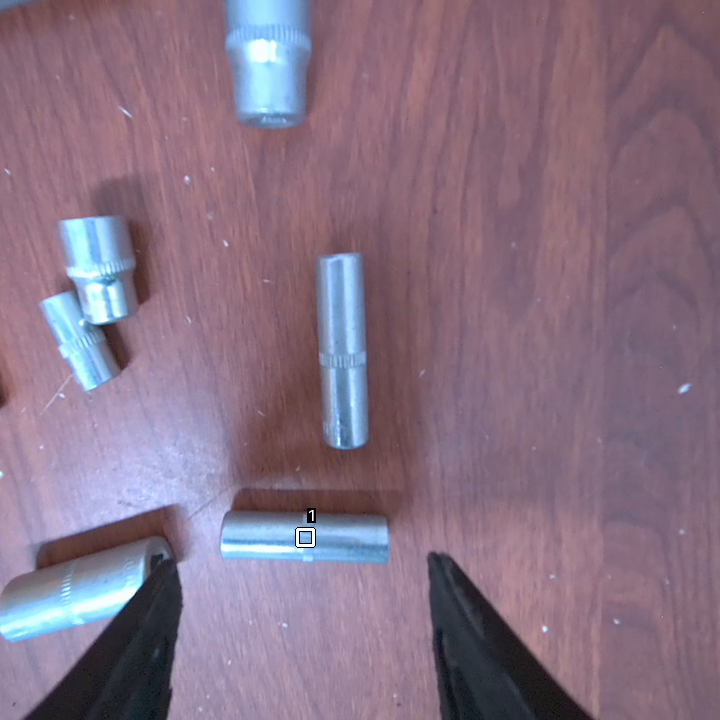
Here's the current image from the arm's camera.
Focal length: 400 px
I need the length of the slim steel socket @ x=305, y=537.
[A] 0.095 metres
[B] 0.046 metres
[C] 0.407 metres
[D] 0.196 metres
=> [B]
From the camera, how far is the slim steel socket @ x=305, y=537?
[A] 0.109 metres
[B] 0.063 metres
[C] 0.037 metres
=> [A]
